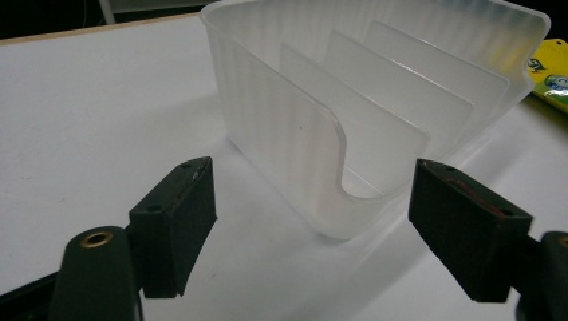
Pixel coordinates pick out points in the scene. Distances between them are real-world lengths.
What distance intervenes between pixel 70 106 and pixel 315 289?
23.7 cm

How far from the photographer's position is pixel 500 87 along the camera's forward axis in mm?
203

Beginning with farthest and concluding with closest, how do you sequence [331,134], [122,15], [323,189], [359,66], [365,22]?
1. [122,15]
2. [365,22]
3. [359,66]
4. [323,189]
5. [331,134]

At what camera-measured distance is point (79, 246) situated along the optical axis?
0.201 ft

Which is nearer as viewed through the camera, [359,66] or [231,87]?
[231,87]

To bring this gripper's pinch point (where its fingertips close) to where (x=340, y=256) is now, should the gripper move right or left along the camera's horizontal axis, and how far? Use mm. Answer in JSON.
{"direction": "right", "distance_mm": 23}

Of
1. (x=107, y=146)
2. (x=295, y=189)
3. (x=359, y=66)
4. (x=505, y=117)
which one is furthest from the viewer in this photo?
(x=505, y=117)

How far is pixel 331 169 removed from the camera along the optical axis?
12.8 centimetres

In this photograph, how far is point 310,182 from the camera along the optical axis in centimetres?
15.1

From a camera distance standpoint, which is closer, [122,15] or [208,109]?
[208,109]

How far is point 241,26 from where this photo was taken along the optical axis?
0.191 meters

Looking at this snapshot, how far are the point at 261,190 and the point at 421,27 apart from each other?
0.226 m

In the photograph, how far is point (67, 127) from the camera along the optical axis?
0.715 feet

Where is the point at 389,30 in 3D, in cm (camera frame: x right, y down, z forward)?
(9.2, -11.4, 25.2)

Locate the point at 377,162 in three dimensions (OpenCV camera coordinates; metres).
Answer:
(0.061, 0.001, 0.190)

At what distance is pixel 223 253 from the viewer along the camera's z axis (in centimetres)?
16.2

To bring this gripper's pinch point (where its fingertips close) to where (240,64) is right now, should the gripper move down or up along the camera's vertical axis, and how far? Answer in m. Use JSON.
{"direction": "up", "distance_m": 0.059}

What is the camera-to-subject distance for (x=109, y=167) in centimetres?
19.6

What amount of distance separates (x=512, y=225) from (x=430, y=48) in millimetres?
205

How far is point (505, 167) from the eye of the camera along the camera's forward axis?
9.38 inches

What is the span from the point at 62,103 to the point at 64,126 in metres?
0.031

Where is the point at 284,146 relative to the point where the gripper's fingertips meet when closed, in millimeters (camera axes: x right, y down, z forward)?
(-9, -15, 41)

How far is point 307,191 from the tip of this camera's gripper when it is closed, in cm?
4.6

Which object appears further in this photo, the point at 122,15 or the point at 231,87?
the point at 122,15

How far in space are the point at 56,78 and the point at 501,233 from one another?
0.332m

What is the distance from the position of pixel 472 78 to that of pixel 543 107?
0.171 m

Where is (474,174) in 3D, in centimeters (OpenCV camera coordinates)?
(15.1, 1.1, 22.8)
